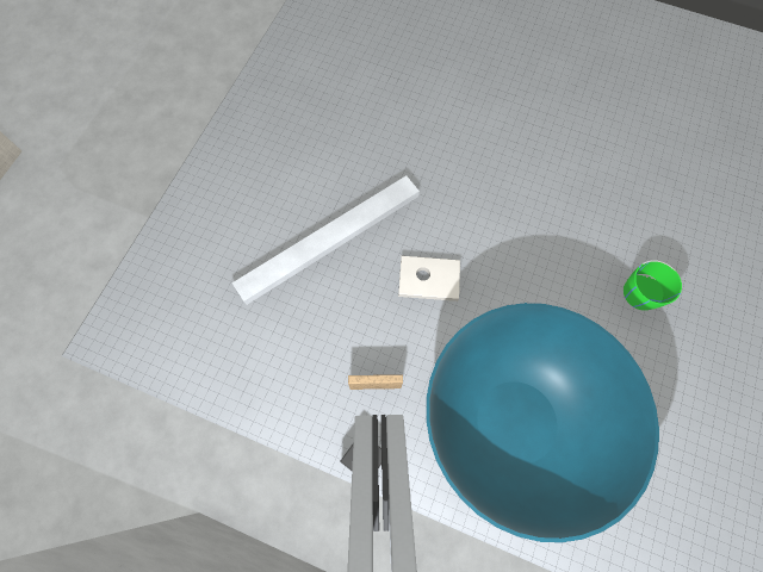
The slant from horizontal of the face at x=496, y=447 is 1 deg.
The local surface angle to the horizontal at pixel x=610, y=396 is 62 deg.
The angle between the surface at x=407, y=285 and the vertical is 90 deg.
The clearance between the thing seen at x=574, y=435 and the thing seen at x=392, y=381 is 2.9 cm.
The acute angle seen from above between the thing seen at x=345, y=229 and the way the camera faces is 53 deg.
